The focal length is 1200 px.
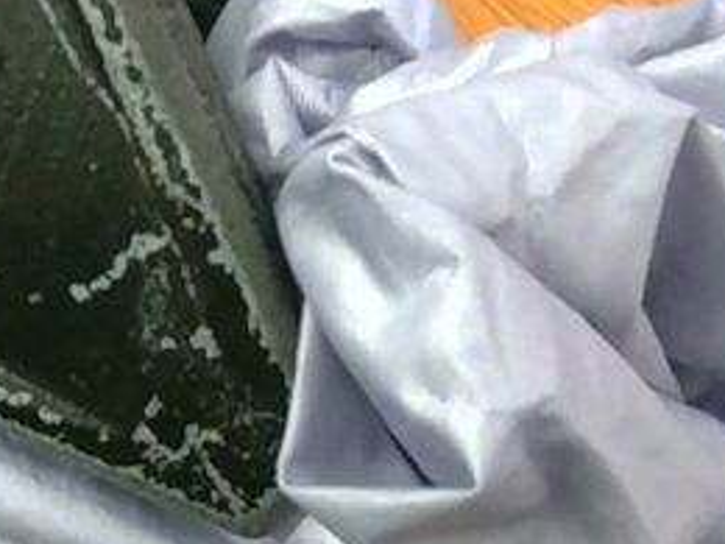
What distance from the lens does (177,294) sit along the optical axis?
72 millimetres

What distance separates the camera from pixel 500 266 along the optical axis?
0.075 m

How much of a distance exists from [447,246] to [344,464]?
0.051 feet

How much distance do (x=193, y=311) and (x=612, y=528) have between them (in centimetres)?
3.1

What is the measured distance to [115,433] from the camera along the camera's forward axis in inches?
3.00

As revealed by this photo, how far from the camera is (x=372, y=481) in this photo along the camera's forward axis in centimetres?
7.7

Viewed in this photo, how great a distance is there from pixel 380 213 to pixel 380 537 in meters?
0.020

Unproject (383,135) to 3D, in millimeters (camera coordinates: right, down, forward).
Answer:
(1, -8, 77)

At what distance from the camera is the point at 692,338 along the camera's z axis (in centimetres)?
9.8

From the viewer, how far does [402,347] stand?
0.242ft

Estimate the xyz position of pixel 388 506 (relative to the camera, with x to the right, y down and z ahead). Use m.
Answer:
(0.002, 0.015, 0.074)

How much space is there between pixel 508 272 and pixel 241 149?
0.018 meters

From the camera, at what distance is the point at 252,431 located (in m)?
0.075

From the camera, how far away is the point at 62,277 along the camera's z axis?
0.072m

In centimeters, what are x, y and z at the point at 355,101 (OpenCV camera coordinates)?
(-0.1, -1.1, 8.1)

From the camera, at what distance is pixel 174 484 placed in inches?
3.06
